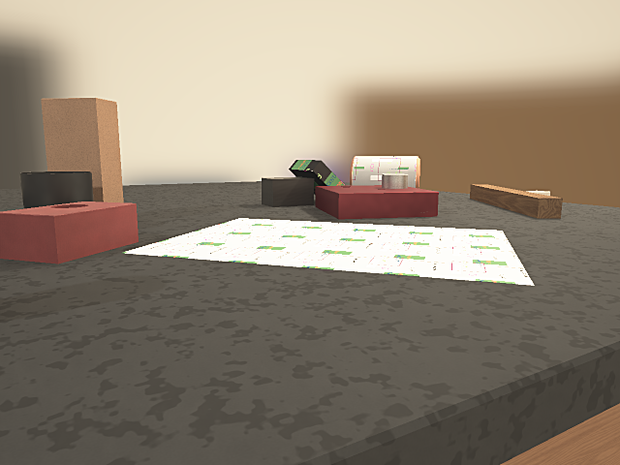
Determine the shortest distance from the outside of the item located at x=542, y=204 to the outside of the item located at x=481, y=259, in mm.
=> 124
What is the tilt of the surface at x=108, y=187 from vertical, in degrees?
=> 0
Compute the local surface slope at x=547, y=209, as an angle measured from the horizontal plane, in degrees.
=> 90
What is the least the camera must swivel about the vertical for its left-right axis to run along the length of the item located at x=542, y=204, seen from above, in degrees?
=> 89
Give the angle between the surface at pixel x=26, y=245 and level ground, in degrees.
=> 90
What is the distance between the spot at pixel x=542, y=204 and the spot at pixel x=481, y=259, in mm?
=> 273
